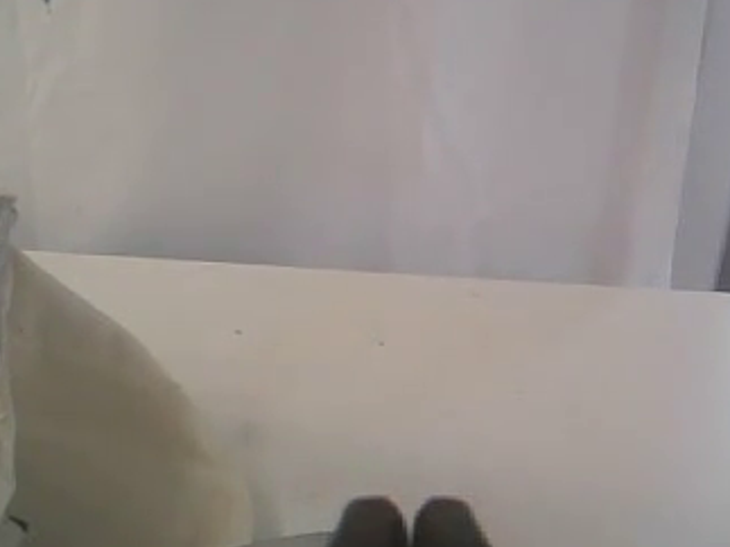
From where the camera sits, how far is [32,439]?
0.422 metres

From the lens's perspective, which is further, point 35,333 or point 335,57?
point 335,57

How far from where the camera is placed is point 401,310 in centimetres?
72.0

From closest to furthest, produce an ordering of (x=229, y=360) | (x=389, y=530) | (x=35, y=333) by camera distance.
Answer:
(x=389, y=530) < (x=35, y=333) < (x=229, y=360)

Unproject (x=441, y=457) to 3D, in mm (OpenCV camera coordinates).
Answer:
(38, 91, 543)

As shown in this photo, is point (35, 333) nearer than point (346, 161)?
Yes

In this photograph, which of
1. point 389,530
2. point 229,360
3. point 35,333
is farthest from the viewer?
point 229,360

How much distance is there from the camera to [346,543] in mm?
103

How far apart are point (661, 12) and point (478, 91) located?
0.130 m

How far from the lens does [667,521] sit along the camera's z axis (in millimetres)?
504

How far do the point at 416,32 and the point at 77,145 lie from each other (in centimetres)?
24.5

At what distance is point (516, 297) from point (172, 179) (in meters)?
0.253

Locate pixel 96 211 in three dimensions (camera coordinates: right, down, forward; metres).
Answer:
(-0.190, -0.044, 0.794)

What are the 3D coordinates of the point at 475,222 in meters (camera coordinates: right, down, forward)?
(0.079, -0.036, 0.797)

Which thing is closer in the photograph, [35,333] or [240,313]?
[35,333]

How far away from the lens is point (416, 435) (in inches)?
22.17

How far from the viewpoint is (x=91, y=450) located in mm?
437

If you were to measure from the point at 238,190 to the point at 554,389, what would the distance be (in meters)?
0.283

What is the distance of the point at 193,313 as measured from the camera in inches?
27.19

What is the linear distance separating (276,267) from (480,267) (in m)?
0.149

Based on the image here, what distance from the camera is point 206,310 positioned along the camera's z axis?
696mm

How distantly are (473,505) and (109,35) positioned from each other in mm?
417

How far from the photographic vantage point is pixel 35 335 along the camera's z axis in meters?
0.427
